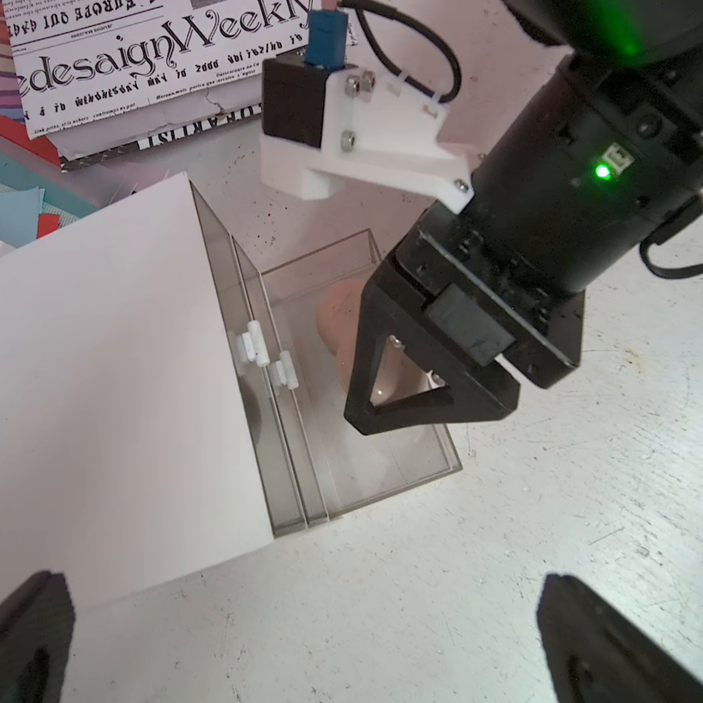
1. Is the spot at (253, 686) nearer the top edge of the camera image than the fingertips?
no
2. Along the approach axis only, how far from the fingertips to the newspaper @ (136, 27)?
34.9 cm
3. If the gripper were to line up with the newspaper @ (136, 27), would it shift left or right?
left
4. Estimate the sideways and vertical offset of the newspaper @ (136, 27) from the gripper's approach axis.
14.3 cm to the left and 13.5 cm up
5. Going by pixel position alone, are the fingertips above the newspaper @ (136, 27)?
no
